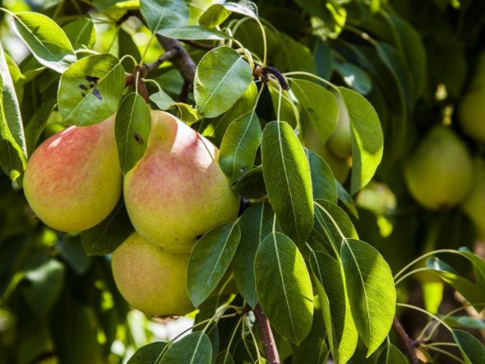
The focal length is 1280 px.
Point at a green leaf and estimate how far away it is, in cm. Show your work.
Pixel: (288, 180)
Endpoints: (274, 121), (302, 245)
Size in pixels = √((302 − 274)² + (245 − 121)²) = 127 px
Real size ≈ 7.3 cm
Depth = focal length × real size / size in pixels = 1280 × 7.3 / 127 = 73.6 cm
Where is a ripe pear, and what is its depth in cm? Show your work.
Pixel: (177, 186)
Endpoints: (169, 114), (182, 252)
Size in pixels = √((182 − 169)² + (252 − 114)²) = 139 px
Real size ≈ 8.2 cm
Depth = focal length × real size / size in pixels = 1280 × 8.2 / 139 = 75.5 cm
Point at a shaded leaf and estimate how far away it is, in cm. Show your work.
Pixel: (284, 287)
Endpoints: (270, 233), (297, 343)
Size in pixels = √((297 − 270)² + (343 − 233)²) = 113 px
Real size ≈ 6.5 cm
Depth = focal length × real size / size in pixels = 1280 × 6.5 / 113 = 73.6 cm
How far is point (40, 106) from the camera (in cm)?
87.6
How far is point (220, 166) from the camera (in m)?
0.761
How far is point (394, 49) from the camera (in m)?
1.116
